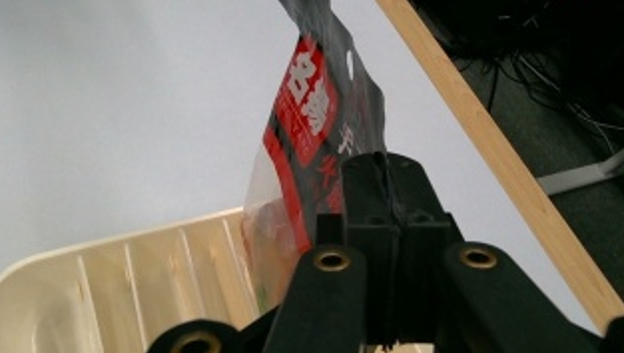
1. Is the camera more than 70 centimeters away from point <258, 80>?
no
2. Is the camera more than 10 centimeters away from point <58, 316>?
yes
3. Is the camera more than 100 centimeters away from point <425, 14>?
yes
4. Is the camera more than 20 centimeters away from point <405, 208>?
no
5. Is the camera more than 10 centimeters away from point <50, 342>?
yes
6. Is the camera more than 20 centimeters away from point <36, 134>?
yes
